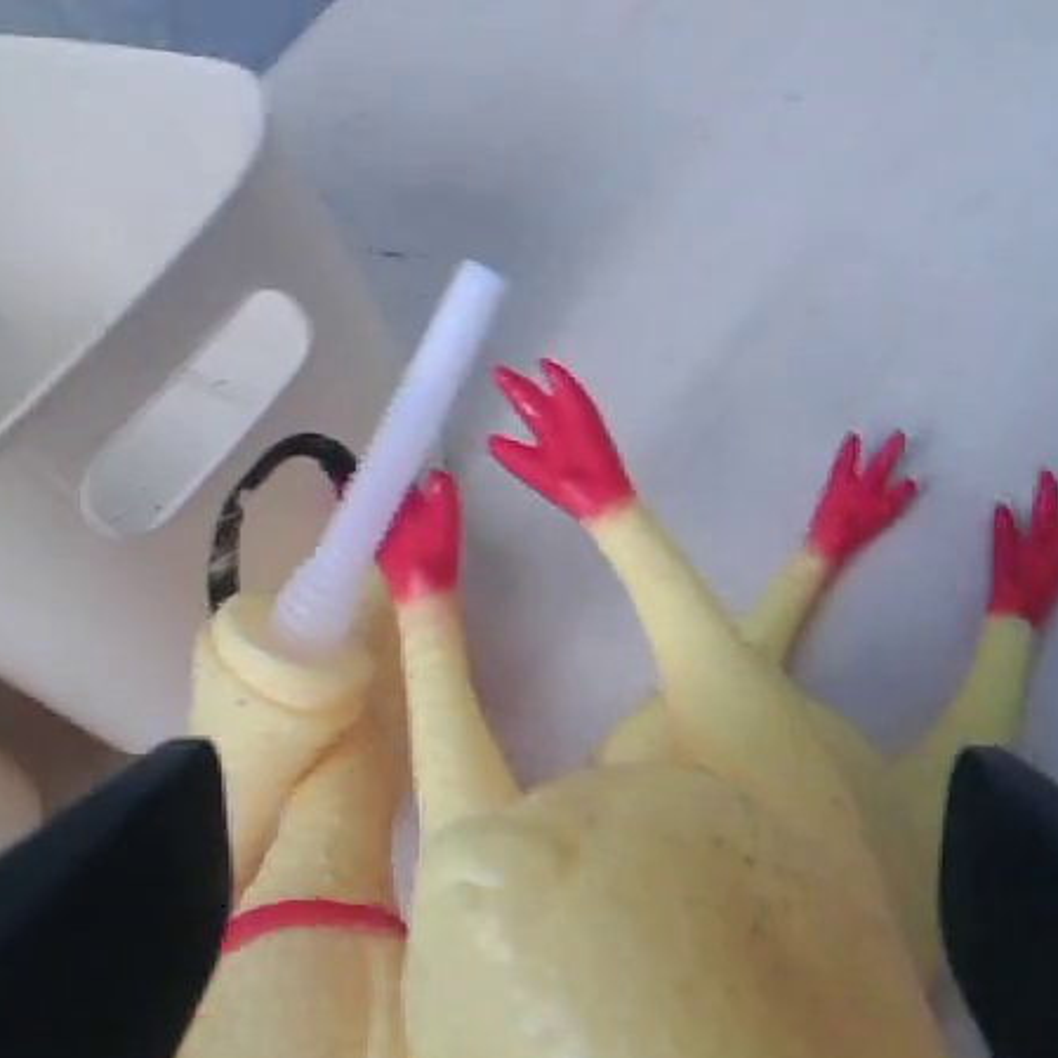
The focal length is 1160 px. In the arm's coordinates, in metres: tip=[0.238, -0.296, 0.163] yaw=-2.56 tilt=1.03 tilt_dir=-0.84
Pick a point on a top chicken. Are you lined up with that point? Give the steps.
Top chicken: pixel (675, 849)
Where the gripper would land if lowered straight down: (671, 961)
Error right in the picture ≈ 0.001 m
Error up in the picture ≈ 0.016 m
Picture right, in the arm's axes = (cos(yaw), sin(yaw)) = (cos(-2.56), sin(-2.56)) = (-0.836, -0.549)
Picture up, in the arm's axes = (-sin(yaw), cos(yaw)) = (0.549, -0.836)
Move = error right * picture right + error up * picture up = 0.001 * (-0.836, -0.549) + 0.016 * (0.549, -0.836) = (0.008, -0.014) m
Goal = tip + move = (0.238, -0.296) + (0.008, -0.014) = (0.246, -0.310) m
Length of the move = sqrt(0.008^2 + (-0.014)^2) = 0.016 m
Lined up (within 0.02 m)? 0.016 < 0.02, so yes
